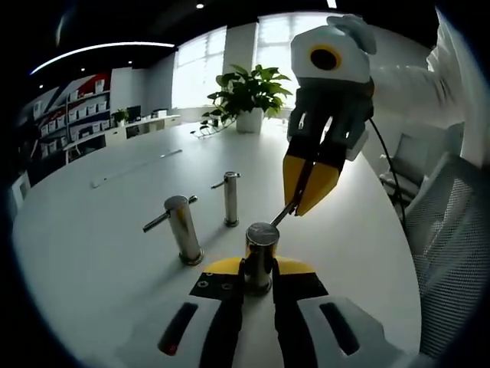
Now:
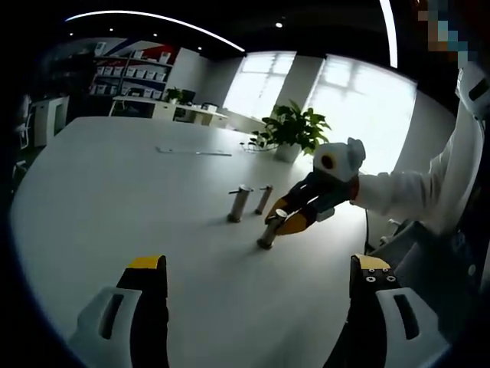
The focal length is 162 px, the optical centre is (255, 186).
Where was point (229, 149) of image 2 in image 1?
[178, 144]
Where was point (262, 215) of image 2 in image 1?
[239, 225]
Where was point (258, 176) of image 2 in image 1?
[220, 163]
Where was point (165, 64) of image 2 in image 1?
[102, 92]
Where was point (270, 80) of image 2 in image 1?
[209, 62]
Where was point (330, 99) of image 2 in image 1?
[276, 58]
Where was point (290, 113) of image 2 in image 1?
[236, 78]
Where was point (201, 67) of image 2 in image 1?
[138, 78]
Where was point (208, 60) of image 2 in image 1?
[142, 70]
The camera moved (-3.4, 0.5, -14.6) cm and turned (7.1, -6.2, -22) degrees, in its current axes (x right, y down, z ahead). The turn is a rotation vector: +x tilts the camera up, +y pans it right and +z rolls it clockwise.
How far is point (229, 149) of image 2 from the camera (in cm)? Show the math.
Match in image 1: (178, 144)
Lens distortion: too large to triangulate
Depth ≈ 71.6 cm
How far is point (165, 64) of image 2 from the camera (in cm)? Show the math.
Match in image 1: (102, 92)
Lens distortion: too large to triangulate
Depth ≈ 340.4 cm
